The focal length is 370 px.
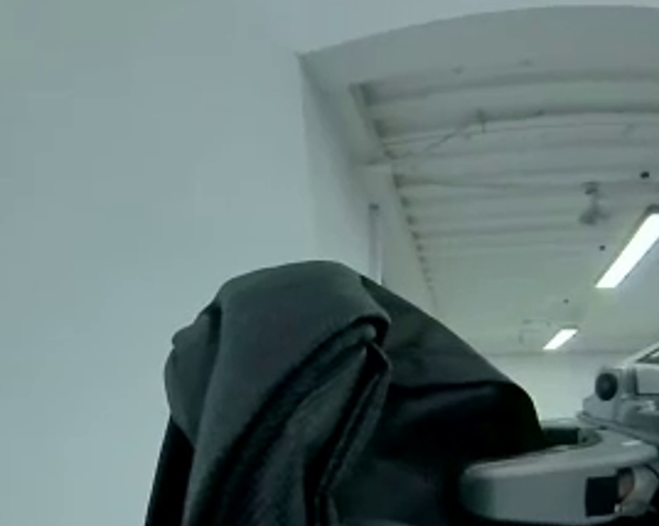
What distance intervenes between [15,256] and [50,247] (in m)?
0.053

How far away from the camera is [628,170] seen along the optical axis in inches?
80.21

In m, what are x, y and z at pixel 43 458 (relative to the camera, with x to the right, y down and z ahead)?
(-0.370, 0.232, 0.353)

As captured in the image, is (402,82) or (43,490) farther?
(402,82)

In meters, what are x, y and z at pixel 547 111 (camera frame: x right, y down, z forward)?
(1.112, -0.823, 1.800)

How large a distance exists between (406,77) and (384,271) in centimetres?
152.1

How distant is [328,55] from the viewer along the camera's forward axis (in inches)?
56.47

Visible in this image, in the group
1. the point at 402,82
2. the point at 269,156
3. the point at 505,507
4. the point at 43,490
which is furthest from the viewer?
the point at 402,82

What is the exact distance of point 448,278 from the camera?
3842 millimetres

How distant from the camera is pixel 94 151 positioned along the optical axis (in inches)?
20.92

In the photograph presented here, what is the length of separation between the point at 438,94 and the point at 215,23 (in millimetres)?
1244

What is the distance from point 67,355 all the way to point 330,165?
4.514 feet

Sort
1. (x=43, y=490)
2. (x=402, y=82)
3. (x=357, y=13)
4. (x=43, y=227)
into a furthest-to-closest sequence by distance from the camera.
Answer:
(x=402, y=82), (x=357, y=13), (x=43, y=227), (x=43, y=490)

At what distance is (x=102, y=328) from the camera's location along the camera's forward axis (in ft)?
1.622

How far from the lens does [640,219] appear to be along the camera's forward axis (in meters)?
1.993

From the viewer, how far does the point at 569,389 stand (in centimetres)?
458.0

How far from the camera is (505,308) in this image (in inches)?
177.84

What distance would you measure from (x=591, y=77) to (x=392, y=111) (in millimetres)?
986

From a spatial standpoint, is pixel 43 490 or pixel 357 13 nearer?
pixel 43 490

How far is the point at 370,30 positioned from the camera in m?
1.354

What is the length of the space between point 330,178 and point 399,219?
125.2 cm

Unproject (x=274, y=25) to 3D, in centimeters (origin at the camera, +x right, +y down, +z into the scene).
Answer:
(-18.1, -83.6, 124.0)

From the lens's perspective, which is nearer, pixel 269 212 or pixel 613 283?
pixel 269 212
